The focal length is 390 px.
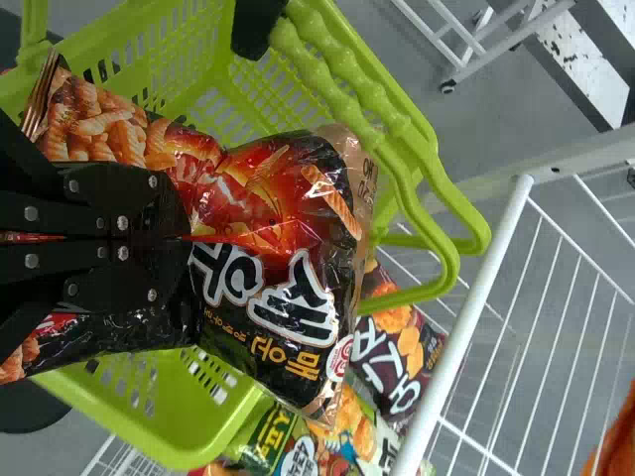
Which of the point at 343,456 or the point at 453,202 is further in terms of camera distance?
the point at 343,456

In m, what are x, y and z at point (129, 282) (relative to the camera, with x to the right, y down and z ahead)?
(-0.065, 0.016, 0.132)

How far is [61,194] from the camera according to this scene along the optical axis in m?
0.109

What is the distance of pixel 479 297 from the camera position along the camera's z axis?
0.783ft

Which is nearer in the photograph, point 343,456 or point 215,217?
point 215,217

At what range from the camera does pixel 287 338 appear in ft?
0.598

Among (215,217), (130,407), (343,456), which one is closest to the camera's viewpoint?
(215,217)

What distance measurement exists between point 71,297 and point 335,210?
0.118 meters

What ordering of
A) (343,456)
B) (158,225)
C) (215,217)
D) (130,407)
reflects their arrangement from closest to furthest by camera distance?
(158,225) → (215,217) → (130,407) → (343,456)

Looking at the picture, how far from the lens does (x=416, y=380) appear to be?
46.9cm

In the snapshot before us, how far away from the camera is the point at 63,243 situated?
0.104 m

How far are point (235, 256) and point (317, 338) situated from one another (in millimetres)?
55

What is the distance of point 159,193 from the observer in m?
0.156

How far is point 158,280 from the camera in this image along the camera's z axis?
0.504 ft

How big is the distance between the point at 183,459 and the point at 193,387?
0.064 meters

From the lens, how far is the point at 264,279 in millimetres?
184

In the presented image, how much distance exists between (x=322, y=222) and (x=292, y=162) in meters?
0.039

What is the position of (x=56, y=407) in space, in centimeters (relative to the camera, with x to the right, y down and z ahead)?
(-41.8, 27.1, 60.9)

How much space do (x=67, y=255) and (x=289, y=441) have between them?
0.324 metres

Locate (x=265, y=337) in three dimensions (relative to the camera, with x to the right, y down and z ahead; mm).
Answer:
(-27, 48, 184)

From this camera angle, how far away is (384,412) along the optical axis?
0.458 m

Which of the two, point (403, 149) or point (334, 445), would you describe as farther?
point (334, 445)

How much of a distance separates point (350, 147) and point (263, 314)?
0.324ft
